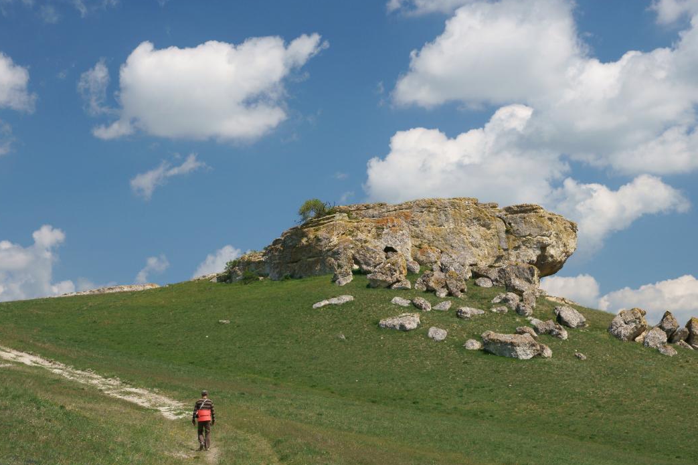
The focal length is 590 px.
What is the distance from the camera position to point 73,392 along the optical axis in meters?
38.5

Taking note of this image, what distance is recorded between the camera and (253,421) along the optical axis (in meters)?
37.3

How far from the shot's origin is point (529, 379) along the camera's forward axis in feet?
204

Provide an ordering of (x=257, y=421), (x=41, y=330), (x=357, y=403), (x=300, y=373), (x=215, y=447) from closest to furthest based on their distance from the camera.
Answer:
1. (x=215, y=447)
2. (x=257, y=421)
3. (x=357, y=403)
4. (x=300, y=373)
5. (x=41, y=330)

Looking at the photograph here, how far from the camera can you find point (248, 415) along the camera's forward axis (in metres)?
39.5

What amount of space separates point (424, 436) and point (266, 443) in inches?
518

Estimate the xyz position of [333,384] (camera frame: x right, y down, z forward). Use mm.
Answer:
(-1541, 15812, 60863)

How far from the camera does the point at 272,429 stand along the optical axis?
1363 inches

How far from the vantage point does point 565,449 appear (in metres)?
40.8

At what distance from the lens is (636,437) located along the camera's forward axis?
48.2m

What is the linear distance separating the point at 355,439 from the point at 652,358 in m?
50.6

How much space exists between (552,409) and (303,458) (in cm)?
3647

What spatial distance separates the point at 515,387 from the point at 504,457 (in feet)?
84.8

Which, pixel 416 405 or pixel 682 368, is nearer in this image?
pixel 416 405

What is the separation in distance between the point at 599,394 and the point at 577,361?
8.89 m

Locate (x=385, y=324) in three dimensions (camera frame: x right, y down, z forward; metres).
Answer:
(4.87, 12.09, 76.90)

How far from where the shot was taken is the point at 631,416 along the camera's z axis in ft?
175

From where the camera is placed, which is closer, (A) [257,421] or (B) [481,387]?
(A) [257,421]

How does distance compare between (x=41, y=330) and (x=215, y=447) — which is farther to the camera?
(x=41, y=330)

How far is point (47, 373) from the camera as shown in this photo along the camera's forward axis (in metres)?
48.9

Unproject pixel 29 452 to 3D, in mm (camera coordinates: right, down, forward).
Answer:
(-10185, 7066, 19110)

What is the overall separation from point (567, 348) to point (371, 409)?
3303 centimetres

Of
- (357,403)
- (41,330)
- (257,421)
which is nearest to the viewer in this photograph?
(257,421)
